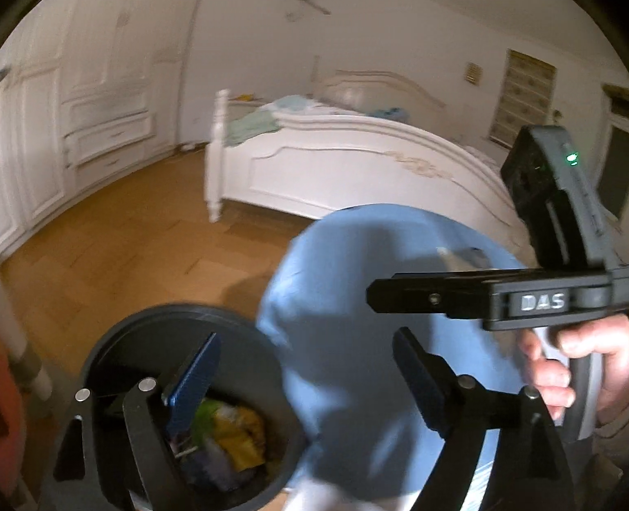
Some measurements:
the camera and pixel (437, 306) less than 4.4 cm apart?
No.

Tell me how much more distant pixel (480, 244) is than pixel (387, 270).
About 15.0 cm further away.

How far off is pixel (140, 354) from whoever took this picture?
Depth: 27.4 cm.

Estimate depth: pixel (132, 147).
The depth is 153.5 cm.

Please estimate how far pixel (135, 341) lies from pixel (387, 270).
~34.1 cm

At what distance from the camera does pixel (481, 122) appear?
About 230.0 cm from the camera.

Please tell me the depth of pixel (135, 341) as seen from the camera.
I'd estimate 26.2 cm.

What distance separates pixel (437, 306) from pixel (481, 122)?
Roughly 344.4 cm.

